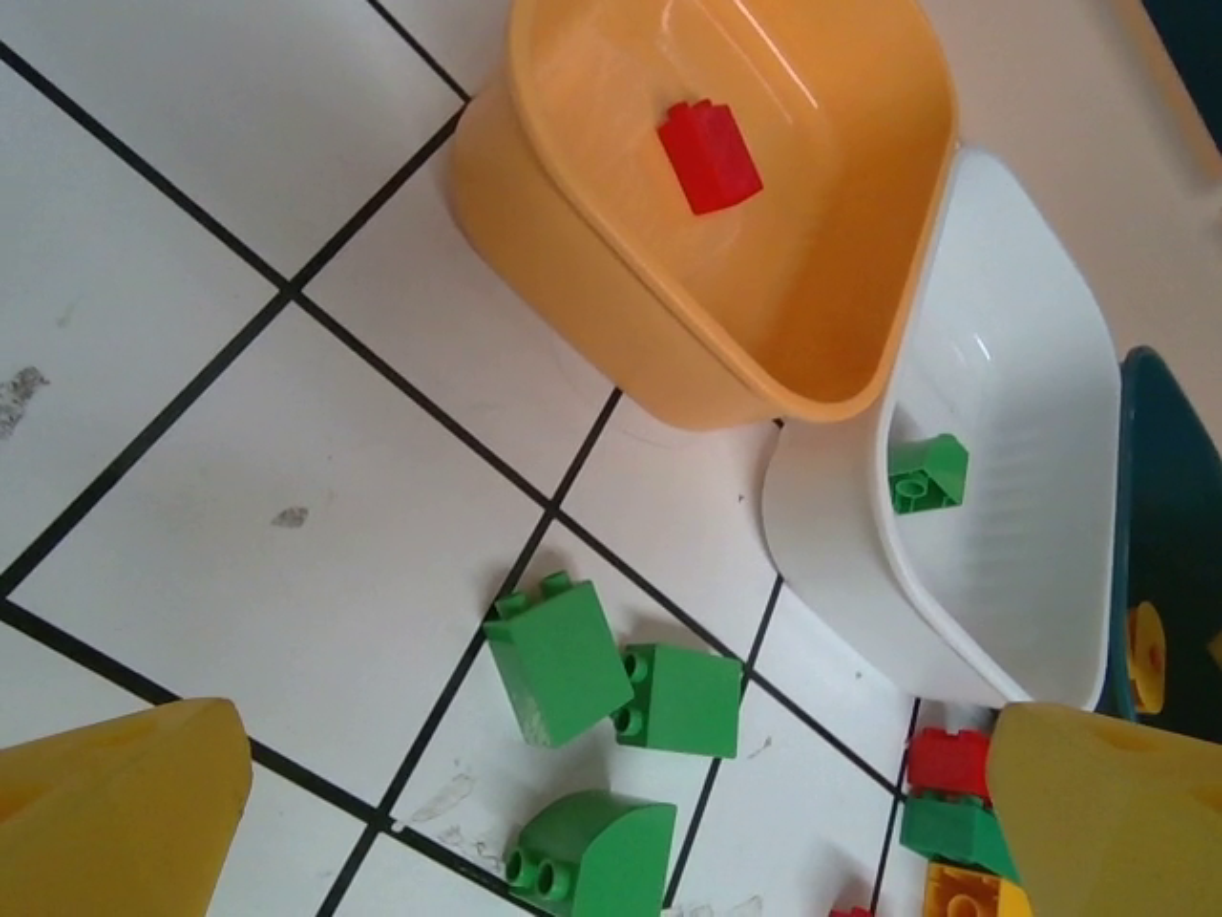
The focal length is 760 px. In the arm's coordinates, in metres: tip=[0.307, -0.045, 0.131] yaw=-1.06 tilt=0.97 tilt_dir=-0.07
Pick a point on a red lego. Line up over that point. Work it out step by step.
Red lego: pixel (944, 759)
Going straight down, the gripper lands at: (310, 716)
Offset right in the image ≈ 0.252 m
Offset up in the image ≈ -0.021 m
Image right, in the arm's axes = (cos(yaw), sin(yaw)) = (cos(-1.06), sin(-1.06)) = (0.489, -0.872)
Image up, in the arm's axes = (-sin(yaw), cos(yaw)) = (0.872, 0.489)
Move = offset right × image right + offset up × image up = 0.252 × (0.489, -0.872) + (-0.021) × (0.872, 0.489) = (0.105, -0.230) m
New position = tip + move = (0.307, -0.045) + (0.105, -0.230) = (0.412, -0.275) m
Length of the move = √(0.105² + (-0.230)²) = 0.253 m
Lined up before the move (within 0.02 m)? 0.253 ≥ 0.02, so no
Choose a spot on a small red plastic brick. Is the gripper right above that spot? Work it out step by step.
Small red plastic brick: pixel (701, 138)
Going straight down, the gripper lands at: (310, 716)
Offset right in the image ≈ 0.119 m
Offset up in the image ≈ 0.216 m
Image right, in the arm's axes = (cos(yaw), sin(yaw)) = (cos(-1.06), sin(-1.06)) = (0.489, -0.872)
Image up, in the arm's axes = (-sin(yaw), cos(yaw)) = (0.872, 0.489)
Move = offset right × image right + offset up × image up = 0.119 × (0.489, -0.872) + 0.216 × (0.872, 0.489) = (0.247, 0.002) m
New position = tip + move = (0.307, -0.045) + (0.247, 0.002) = (0.554, -0.043) m
Length of the move = √(0.247² + 0.002²) = 0.247 m
Lined up (within 0.02 m)? 0.247 ≥ 0.02, so no
